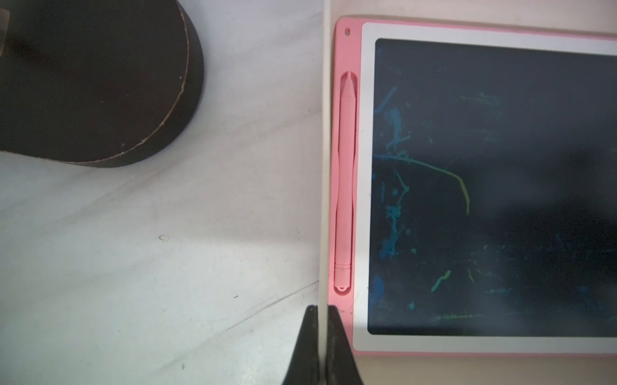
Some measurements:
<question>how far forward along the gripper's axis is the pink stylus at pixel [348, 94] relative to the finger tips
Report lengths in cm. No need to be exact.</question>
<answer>7</answer>
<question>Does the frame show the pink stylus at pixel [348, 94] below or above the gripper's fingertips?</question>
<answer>above</answer>
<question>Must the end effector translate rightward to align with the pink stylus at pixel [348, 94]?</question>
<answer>yep</answer>
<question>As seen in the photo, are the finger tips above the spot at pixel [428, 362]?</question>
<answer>yep</answer>
